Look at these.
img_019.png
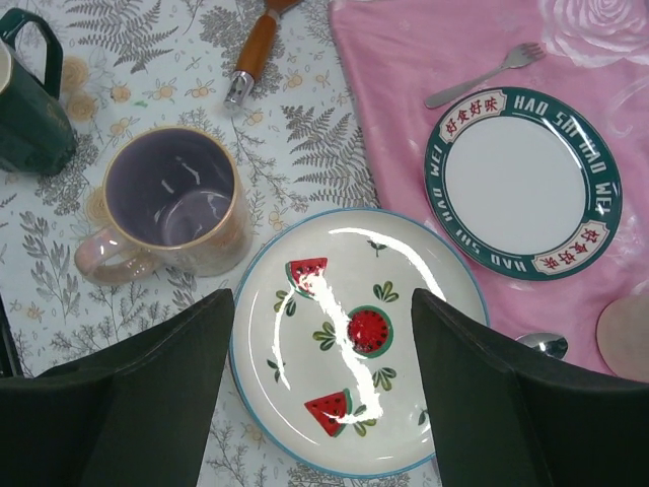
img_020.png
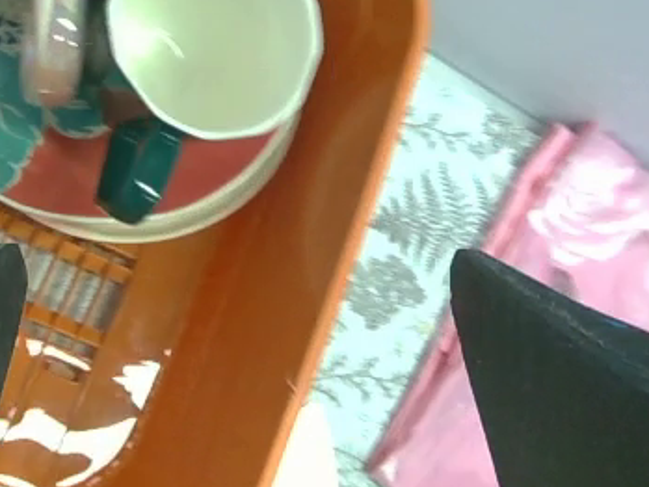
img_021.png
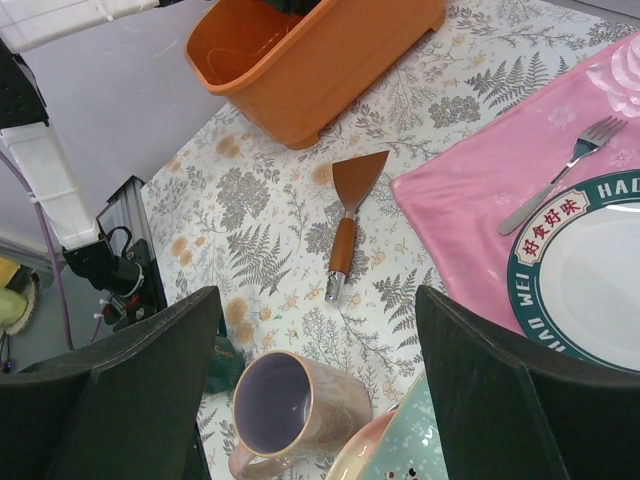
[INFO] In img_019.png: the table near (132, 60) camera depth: 40.1 centimetres.
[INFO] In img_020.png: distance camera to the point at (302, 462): 51.7 centimetres.
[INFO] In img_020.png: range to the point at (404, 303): 56.9 centimetres.
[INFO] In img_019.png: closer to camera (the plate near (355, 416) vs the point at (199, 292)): The plate near (355, 416).
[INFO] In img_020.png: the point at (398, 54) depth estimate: 38.6 centimetres.
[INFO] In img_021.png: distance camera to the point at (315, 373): 33.4 centimetres.
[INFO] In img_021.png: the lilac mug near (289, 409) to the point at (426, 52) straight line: 52.6 centimetres.
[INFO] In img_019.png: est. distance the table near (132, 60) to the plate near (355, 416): 39.9 centimetres.
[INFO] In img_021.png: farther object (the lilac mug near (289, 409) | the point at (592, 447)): The lilac mug near (289, 409).
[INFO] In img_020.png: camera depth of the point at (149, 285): 45.2 centimetres.
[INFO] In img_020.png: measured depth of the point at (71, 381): 42.5 centimetres.
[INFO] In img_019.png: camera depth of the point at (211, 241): 25.9 centimetres.
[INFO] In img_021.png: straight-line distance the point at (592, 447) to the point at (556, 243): 36.0 centimetres.
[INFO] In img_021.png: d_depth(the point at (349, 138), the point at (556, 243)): 22.4 centimetres.
